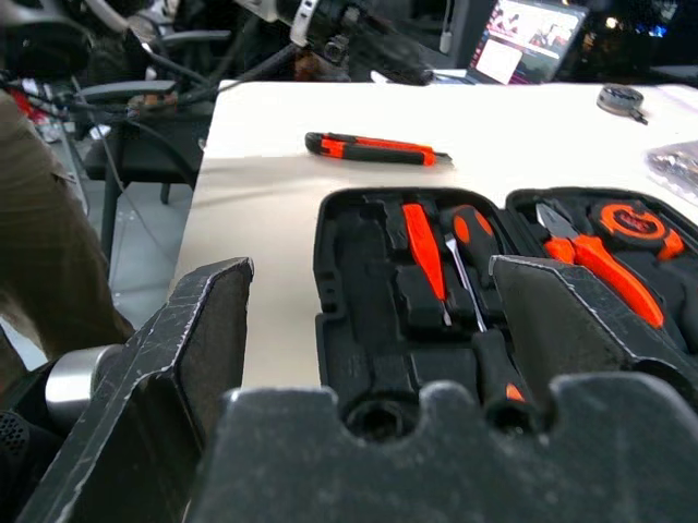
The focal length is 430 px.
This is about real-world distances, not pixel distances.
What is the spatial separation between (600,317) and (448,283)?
22.2 cm

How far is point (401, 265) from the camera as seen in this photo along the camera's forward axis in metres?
0.304

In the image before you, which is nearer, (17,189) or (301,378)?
(301,378)

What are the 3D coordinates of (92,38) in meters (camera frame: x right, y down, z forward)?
(-0.173, -0.153, 0.297)

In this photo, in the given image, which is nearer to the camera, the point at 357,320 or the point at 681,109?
the point at 357,320

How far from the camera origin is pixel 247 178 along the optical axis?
42.3 centimetres

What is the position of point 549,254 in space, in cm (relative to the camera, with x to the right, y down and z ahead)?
(14.7, -0.3, 30.3)

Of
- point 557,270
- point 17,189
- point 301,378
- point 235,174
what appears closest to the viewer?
point 557,270

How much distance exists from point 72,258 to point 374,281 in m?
0.629

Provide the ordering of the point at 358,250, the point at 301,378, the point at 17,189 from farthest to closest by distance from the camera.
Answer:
1. the point at 17,189
2. the point at 358,250
3. the point at 301,378

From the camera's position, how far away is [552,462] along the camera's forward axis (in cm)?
4.4

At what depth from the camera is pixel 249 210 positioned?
1.241ft

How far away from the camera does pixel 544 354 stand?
7.9 centimetres

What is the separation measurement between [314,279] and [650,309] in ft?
0.689

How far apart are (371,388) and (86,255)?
68.8 cm

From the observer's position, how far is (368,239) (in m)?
0.326

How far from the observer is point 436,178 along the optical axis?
0.440 meters

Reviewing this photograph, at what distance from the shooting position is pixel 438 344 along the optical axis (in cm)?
25.4

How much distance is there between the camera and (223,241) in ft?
1.130

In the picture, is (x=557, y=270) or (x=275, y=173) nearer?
(x=557, y=270)

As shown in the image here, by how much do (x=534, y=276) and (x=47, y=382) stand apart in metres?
0.405

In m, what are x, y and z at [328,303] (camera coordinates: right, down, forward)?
(-0.008, 0.027, 0.266)

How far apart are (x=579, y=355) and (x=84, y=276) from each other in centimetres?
83.5
